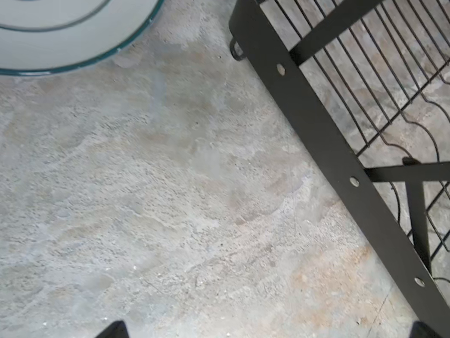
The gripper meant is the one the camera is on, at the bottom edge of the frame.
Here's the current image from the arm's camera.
Prompt: Would you say the dish rack at [318, 127] is less than 24 centimetres from the gripper's fingertips?
Response: Yes

